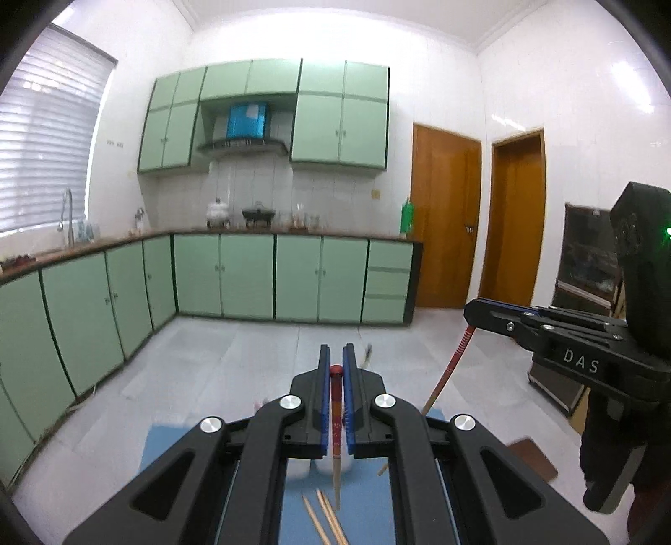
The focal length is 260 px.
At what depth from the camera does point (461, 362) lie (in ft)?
5.428

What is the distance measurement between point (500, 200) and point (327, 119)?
198.9 cm

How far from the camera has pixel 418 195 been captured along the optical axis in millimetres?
2407

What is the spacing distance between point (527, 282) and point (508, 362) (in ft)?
2.795

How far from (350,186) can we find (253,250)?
3.684ft

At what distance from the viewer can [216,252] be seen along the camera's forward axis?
1.921 metres

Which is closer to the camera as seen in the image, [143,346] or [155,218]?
[143,346]

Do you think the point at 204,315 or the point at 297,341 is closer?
the point at 297,341

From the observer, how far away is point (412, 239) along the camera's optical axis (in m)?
2.007

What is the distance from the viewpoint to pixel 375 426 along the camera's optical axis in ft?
0.229

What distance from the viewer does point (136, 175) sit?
5.732ft

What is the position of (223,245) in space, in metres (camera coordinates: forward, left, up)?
(1.910, 0.894, 0.317)

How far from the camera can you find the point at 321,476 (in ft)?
1.131

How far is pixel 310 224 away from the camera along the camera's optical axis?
2.035 metres

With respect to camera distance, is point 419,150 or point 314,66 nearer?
point 314,66

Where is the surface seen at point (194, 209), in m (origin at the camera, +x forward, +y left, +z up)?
(2.285, 1.447, 0.779)

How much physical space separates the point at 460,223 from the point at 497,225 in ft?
1.434
